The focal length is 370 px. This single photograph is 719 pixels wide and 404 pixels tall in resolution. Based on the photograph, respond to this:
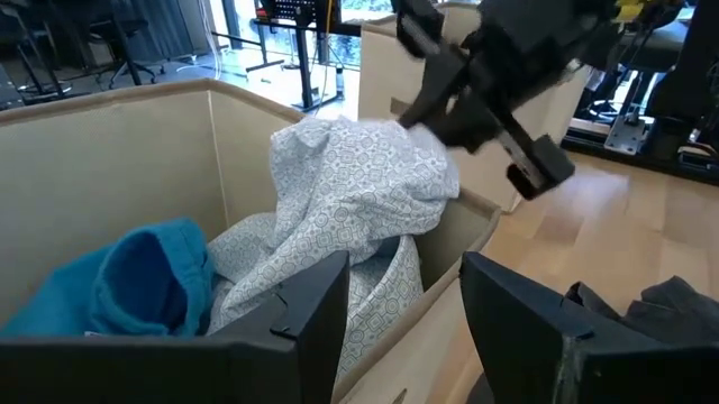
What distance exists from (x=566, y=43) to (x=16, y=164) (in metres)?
0.361

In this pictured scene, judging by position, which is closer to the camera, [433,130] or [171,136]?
[433,130]

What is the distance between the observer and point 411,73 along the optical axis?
0.520 meters

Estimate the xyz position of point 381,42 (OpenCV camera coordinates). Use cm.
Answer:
(2.7, -23.8, 52.5)

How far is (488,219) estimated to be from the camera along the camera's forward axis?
0.197 metres

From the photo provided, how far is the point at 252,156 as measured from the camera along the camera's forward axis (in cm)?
33.3

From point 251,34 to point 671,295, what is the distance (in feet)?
13.730

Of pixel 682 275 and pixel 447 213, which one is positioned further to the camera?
pixel 682 275

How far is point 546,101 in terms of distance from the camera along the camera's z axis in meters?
0.428

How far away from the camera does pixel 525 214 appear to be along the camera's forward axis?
0.548 m

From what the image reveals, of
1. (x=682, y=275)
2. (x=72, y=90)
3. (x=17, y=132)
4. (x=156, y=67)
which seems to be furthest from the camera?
(x=156, y=67)

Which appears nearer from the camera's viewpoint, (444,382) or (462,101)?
(462,101)

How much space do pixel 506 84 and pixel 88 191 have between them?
1.087ft

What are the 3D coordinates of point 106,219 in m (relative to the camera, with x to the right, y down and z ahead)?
(-0.220, 0.011, 0.310)

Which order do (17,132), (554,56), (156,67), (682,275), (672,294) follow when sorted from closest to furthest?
1. (554,56)
2. (17,132)
3. (672,294)
4. (682,275)
5. (156,67)

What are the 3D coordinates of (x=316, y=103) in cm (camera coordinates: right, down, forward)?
(-42.0, -92.6, 328.6)

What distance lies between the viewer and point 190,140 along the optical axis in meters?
0.337

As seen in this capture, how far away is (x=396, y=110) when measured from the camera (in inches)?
22.35

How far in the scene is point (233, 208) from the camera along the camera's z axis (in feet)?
1.253

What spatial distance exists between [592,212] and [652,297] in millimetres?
245

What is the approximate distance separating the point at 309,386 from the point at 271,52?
13.543 ft

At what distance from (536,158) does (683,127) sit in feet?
1.839

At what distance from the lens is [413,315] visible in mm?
136
